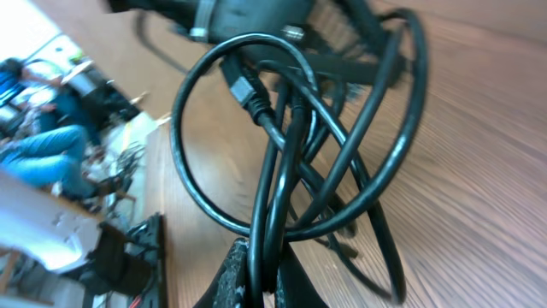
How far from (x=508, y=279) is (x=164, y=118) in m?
0.907

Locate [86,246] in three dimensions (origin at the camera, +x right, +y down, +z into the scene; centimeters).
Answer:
(-25.7, 13.1, 38.4)

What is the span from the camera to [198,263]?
0.492 metres

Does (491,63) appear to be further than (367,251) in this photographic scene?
Yes

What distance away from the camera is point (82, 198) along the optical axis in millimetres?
1747

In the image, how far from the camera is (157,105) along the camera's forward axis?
0.889 m

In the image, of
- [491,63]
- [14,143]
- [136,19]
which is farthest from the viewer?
[14,143]

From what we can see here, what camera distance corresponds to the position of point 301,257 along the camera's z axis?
408 mm

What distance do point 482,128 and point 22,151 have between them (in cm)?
254.5

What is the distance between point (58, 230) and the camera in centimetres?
35.5

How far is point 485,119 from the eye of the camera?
1.323 feet

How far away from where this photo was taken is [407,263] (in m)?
0.338

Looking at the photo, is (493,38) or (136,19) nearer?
(493,38)

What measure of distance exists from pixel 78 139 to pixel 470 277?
94.23 inches

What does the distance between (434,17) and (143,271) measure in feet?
2.524

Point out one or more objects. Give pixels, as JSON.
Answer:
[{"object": "cables", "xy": [282, 145]}]

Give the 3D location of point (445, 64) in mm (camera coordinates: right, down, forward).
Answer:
(319, -161, 501)

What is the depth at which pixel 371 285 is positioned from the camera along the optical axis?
34.2cm
